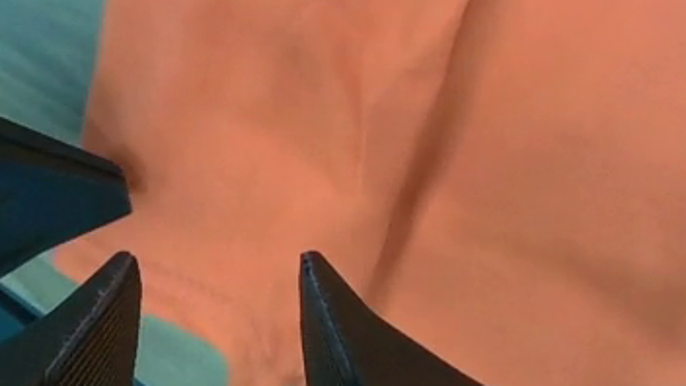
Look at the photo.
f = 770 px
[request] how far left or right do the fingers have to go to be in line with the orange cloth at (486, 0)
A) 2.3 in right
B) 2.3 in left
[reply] A
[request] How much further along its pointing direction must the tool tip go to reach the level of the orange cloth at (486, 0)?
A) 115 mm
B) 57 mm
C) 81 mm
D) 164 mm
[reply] B
